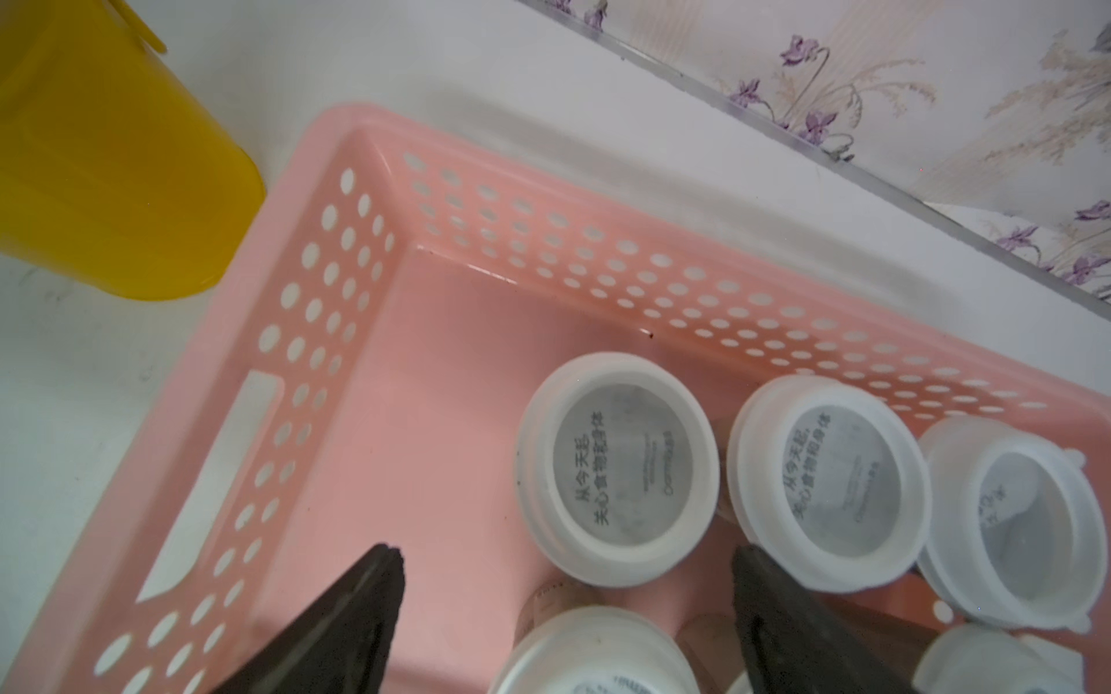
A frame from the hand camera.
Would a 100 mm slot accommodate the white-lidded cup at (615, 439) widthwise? Yes.
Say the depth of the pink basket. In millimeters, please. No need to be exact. 211
